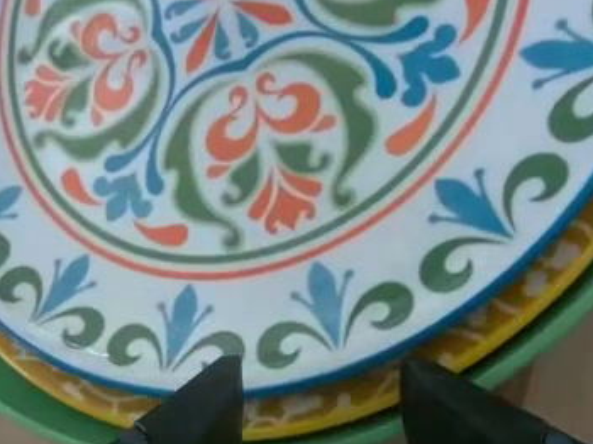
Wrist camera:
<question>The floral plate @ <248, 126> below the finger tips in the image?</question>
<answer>no</answer>
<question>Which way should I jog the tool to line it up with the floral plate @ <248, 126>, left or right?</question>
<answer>left</answer>
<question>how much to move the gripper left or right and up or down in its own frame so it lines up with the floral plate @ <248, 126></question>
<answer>left: 0.6 inches / up: 1.8 inches</answer>
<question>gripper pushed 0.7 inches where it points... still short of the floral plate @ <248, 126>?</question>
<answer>yes</answer>
